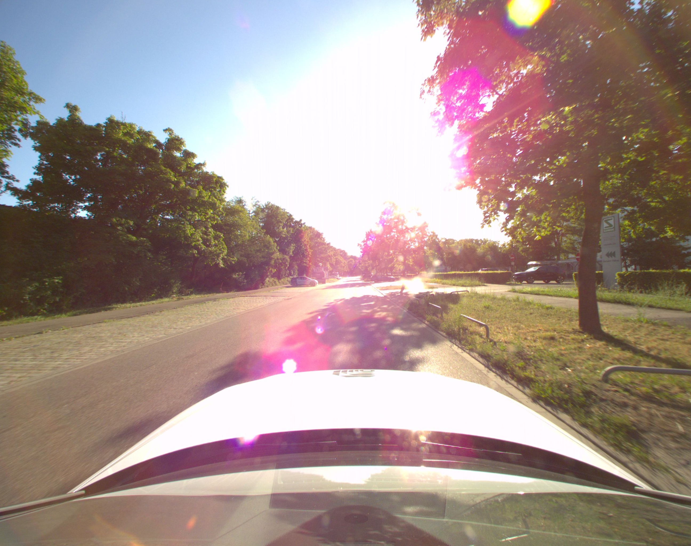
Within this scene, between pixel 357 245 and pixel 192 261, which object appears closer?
pixel 192 261

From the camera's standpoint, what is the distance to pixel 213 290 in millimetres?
26576

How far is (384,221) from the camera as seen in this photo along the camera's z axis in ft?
85.0

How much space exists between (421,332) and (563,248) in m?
45.3

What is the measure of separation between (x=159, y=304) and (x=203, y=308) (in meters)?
4.31

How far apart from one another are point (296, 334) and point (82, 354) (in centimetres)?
475

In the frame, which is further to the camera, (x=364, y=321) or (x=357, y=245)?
(x=357, y=245)

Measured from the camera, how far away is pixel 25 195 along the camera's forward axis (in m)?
14.2

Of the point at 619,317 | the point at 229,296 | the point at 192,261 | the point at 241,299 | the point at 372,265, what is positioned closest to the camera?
the point at 619,317

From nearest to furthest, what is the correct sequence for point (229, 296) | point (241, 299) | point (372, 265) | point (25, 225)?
point (25, 225) → point (241, 299) → point (229, 296) → point (372, 265)

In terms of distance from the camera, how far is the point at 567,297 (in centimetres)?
1165

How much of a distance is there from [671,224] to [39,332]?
1011 inches

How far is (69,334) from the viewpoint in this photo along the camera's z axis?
7874 millimetres

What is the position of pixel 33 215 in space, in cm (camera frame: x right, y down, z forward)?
(-1585, -278, 1293)

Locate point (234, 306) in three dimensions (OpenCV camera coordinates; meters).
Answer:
(-6.64, 1.98, 14.79)

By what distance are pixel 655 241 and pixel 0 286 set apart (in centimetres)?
4438

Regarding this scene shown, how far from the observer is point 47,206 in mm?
13590

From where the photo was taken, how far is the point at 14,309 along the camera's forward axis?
1062 centimetres

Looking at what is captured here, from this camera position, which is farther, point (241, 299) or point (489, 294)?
point (241, 299)

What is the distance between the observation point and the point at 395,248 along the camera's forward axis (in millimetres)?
25787

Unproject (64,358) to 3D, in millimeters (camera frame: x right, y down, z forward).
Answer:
(-6118, 1842, 5542)

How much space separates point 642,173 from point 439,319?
16.8ft

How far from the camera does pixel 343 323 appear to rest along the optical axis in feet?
26.5
